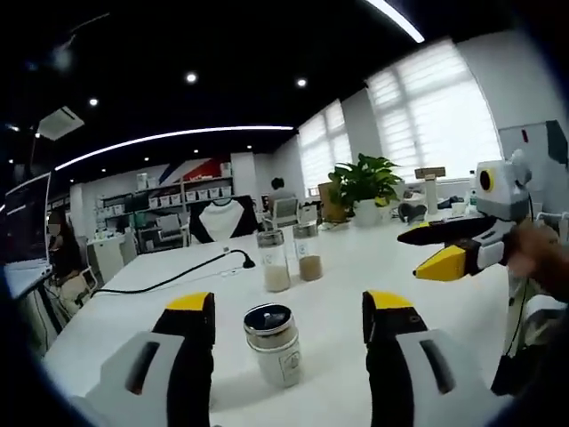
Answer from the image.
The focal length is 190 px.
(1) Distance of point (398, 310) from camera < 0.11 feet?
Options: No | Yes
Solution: No
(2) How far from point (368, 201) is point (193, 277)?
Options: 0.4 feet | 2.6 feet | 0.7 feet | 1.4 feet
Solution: 2.6 feet
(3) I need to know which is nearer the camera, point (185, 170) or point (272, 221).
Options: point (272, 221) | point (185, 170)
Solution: point (272, 221)
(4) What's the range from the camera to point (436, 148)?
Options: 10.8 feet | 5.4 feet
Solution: 5.4 feet
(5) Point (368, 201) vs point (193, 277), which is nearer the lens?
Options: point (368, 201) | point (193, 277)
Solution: point (193, 277)
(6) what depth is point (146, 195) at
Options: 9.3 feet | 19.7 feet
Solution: 9.3 feet
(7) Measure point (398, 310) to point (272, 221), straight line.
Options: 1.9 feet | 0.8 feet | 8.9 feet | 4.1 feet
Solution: 8.9 feet
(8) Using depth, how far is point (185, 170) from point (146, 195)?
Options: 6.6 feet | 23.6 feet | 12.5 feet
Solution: 6.6 feet
